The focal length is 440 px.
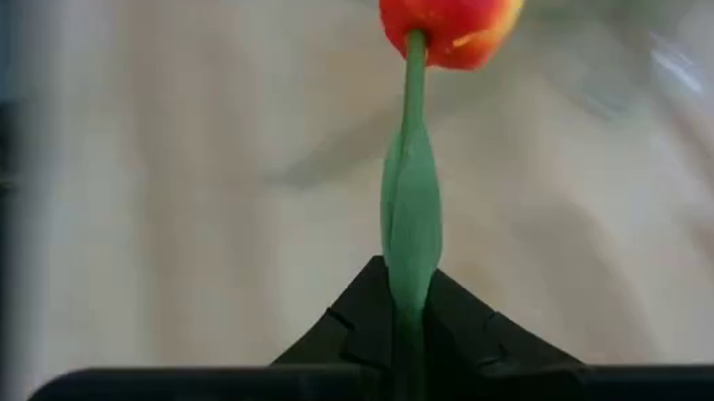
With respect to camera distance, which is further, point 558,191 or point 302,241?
point 302,241

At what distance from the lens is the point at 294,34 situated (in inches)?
9.70

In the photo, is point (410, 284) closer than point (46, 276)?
Yes

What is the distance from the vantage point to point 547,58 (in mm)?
200

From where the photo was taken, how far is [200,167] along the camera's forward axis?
0.764 feet

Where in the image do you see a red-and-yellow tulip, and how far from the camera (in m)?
(457, 11), 0.095 m

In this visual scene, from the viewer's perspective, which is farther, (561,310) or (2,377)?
(2,377)

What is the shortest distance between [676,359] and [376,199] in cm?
12.8

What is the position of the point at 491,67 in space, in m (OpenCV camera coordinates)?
(0.064, -0.063, 0.207)

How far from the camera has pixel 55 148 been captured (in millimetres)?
267

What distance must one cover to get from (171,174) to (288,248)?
0.083 m

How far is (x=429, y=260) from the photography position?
0.295 feet

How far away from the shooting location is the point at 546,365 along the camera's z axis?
0.186ft

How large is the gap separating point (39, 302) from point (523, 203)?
0.813 ft

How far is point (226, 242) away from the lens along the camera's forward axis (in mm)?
213

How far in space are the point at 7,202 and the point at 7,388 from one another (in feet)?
0.327

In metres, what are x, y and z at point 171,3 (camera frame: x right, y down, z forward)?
(-0.119, -0.127, 0.283)

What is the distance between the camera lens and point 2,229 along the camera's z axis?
251 millimetres
